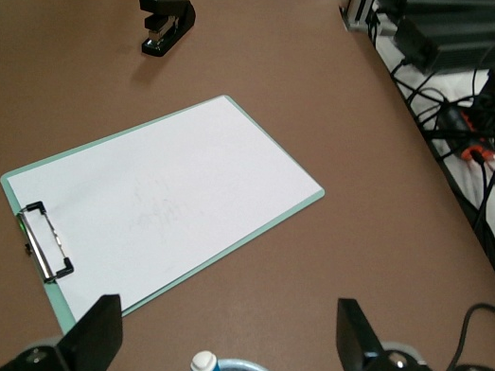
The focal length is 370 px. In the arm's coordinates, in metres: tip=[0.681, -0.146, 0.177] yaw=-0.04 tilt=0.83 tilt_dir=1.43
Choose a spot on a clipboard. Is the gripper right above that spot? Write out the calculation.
Clipboard: pixel (127, 213)
Spot straight below the gripper: (224, 356)
Error right in the picture ≈ -0.108 m
Error up in the picture ≈ 0.166 m
Picture right, in the arm's axes = (cos(yaw), sin(yaw)) = (cos(-0.04), sin(-0.04)) = (0.999, -0.040)
Picture up, in the arm's axes = (-sin(yaw), cos(yaw)) = (0.040, 0.999)
Move = error right × picture right + error up × picture up = -0.108 × (0.999, -0.040) + 0.166 × (0.040, 0.999) = (-0.101, 0.170) m
Target = tip + move = (0.681, -0.146) + (-0.101, 0.170) = (0.580, 0.024) m
Length of the move = √((-0.101)² + 0.170²) = 0.198 m
Lined up (within 0.02 m)? 0.198 ≥ 0.02, so no
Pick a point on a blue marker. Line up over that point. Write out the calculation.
Blue marker: pixel (204, 367)
Spot straight below the gripper: (224, 356)
Error right in the picture ≈ -0.012 m
Error up in the picture ≈ -0.010 m
Picture right, in the arm's axes = (cos(yaw), sin(yaw)) = (cos(-0.04), sin(-0.04)) = (0.999, -0.040)
Picture up, in the arm's axes = (-sin(yaw), cos(yaw)) = (0.040, 0.999)
Move = error right × picture right + error up × picture up = -0.012 × (0.999, -0.040) + (-0.010) × (0.040, 0.999) = (-0.012, -0.010) m
Target = tip + move = (0.681, -0.146) + (-0.012, -0.010) = (0.669, -0.156) m
Length of the move = √((-0.012)² + (-0.010)²) = 0.016 m
Already lined up (within 0.02 m)? 0.016 < 0.02, so yes
